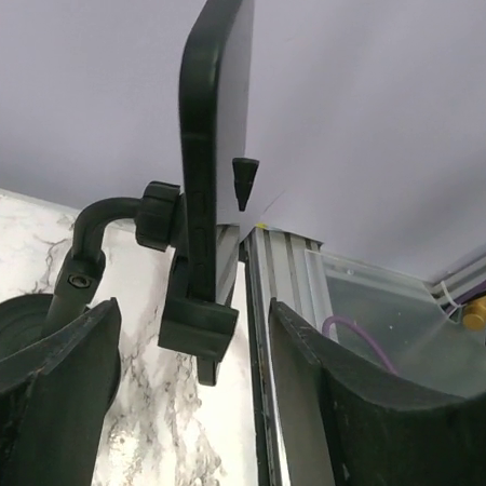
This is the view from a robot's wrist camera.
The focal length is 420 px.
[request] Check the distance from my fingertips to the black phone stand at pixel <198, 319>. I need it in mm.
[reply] 19 millimeters.
